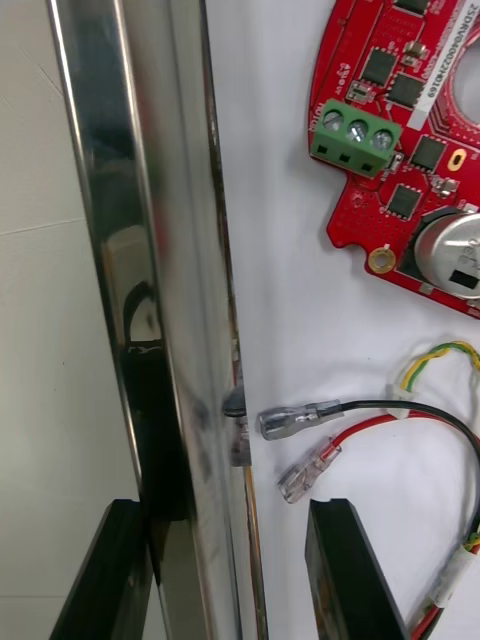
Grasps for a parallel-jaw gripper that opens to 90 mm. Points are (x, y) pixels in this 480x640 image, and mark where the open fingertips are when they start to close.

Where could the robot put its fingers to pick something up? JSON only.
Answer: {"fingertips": [[319, 217], [386, 63]]}

